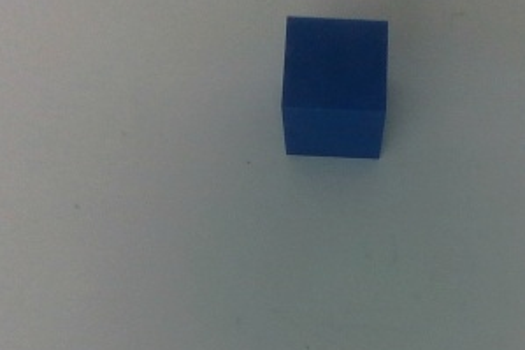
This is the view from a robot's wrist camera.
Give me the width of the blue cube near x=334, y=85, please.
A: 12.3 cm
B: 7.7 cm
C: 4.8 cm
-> C
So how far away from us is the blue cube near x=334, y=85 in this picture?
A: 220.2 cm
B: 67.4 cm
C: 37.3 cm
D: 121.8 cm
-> C
